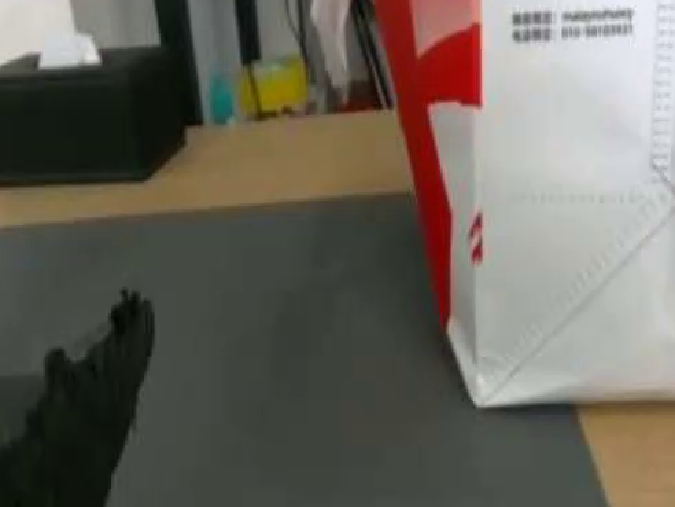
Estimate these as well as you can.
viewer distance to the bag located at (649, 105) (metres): 0.333
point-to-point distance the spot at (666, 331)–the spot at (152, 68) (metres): 0.620
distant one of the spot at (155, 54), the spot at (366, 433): spot at (155, 54)
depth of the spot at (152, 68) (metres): 0.798
